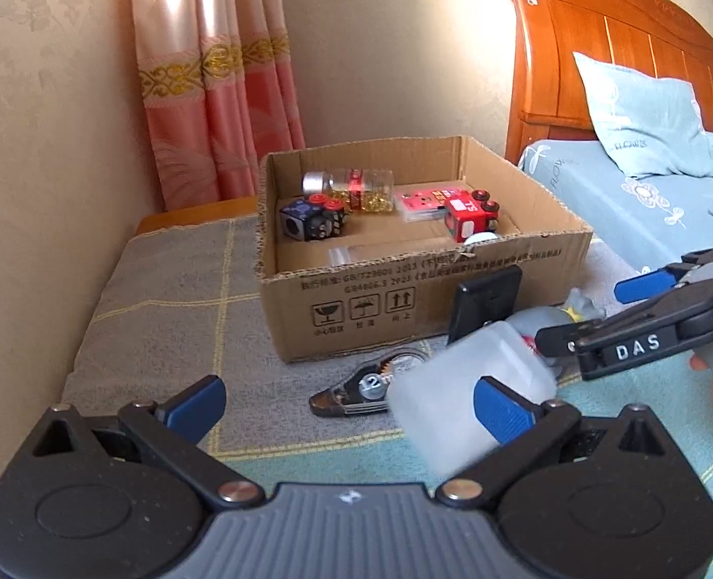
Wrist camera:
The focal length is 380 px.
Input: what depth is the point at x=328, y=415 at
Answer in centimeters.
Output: ~23.3 centimeters
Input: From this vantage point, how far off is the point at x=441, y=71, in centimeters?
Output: ~101.4 centimeters
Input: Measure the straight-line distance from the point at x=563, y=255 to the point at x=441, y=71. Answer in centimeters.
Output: ~99.8 centimeters
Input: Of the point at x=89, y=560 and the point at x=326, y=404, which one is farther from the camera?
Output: the point at x=326, y=404
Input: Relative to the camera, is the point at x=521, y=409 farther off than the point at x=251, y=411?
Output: no
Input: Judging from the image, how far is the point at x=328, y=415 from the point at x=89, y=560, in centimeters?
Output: ~20.6 centimeters
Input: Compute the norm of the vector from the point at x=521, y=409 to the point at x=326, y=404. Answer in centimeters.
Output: ~14.7 centimeters
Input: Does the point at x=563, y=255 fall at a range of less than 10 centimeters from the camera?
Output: no
